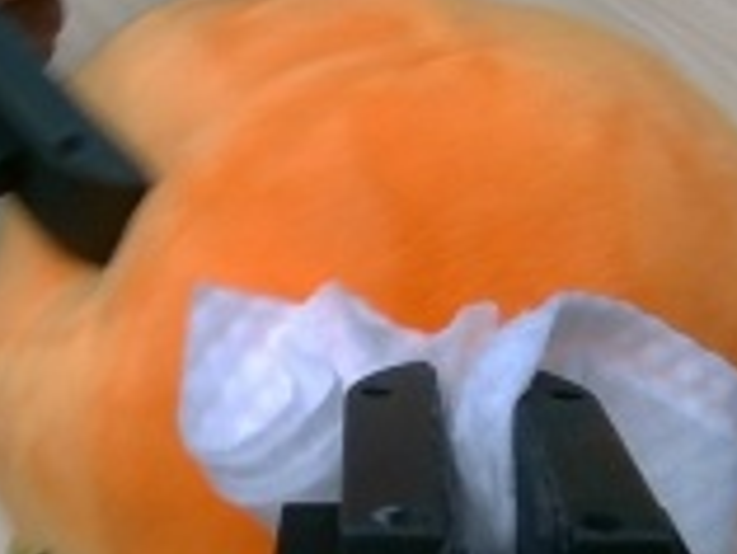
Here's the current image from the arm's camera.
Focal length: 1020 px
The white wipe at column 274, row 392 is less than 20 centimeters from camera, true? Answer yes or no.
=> Yes
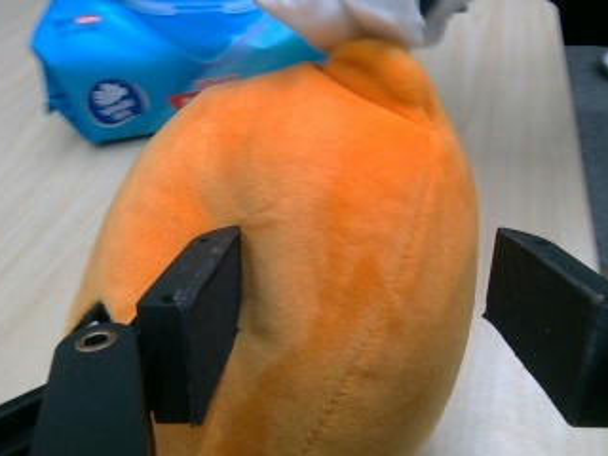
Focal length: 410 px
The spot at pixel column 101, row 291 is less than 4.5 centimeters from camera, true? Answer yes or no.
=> No
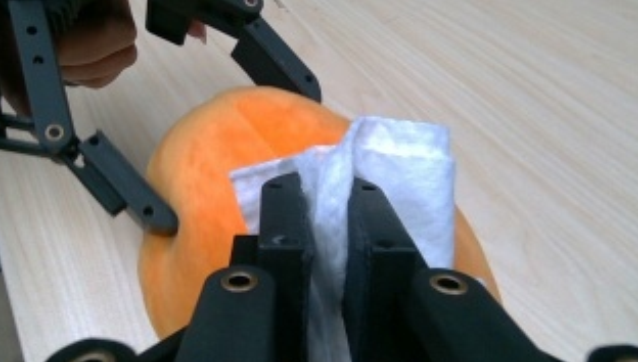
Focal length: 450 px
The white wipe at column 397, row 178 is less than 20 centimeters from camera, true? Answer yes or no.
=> Yes
